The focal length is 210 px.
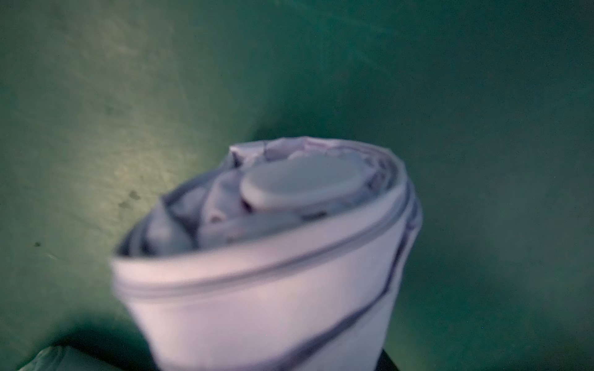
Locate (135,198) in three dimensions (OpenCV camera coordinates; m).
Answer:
(-0.054, 0.000, 0.071)

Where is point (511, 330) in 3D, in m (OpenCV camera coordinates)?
(0.128, 0.072, 0.121)

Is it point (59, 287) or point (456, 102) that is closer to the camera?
point (456, 102)

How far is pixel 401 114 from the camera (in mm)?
65

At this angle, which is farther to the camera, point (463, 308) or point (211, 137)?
point (463, 308)

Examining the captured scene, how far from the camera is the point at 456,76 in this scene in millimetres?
62

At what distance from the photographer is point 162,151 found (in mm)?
65

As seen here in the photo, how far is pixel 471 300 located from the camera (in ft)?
0.350

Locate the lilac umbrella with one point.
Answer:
[257,305]

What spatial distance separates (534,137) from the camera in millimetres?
71

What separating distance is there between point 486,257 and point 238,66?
0.124 m

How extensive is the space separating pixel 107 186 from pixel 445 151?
114mm

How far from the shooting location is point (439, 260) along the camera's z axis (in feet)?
0.305

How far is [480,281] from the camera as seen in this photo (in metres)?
0.101

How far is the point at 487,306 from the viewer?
0.110 m

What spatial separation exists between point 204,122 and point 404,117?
62mm

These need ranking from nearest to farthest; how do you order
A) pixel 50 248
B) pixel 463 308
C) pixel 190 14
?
pixel 190 14 < pixel 50 248 < pixel 463 308

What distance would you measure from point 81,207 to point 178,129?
1.75 inches
